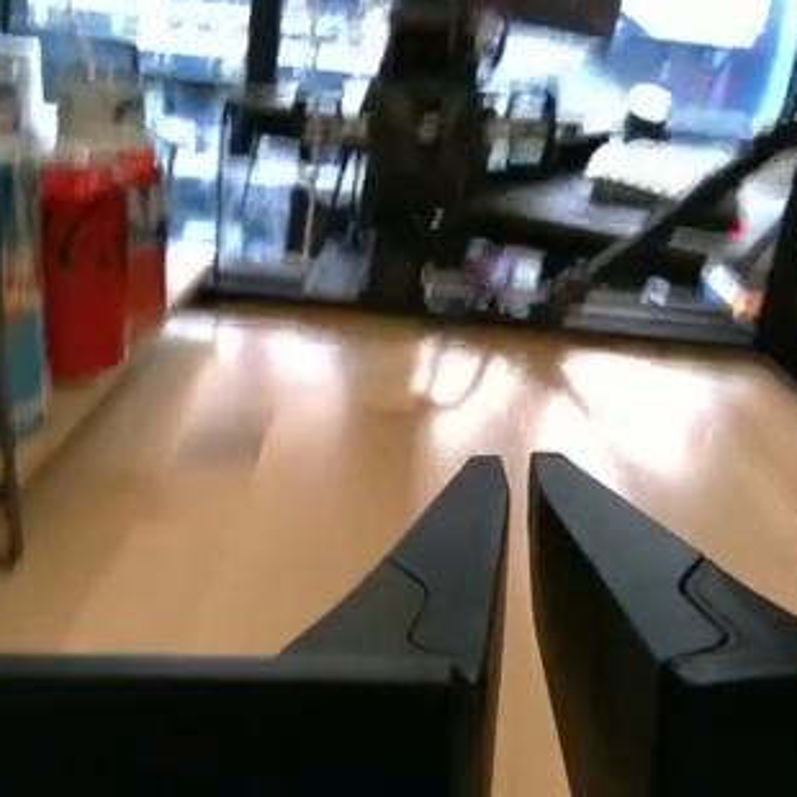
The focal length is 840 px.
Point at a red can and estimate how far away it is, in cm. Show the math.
Location: (83, 196)
Edges: (84, 165), (84, 376)
Apparent size = 376 − 165 = 211 px
Actual size ≈ 11.3 cm
Distance = focal length × actual size ÷ apparent size = 840 × 11.3 ÷ 211 = 45.0 cm
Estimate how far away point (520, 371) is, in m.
0.674
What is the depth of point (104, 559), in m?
0.385
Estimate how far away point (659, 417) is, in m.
0.616
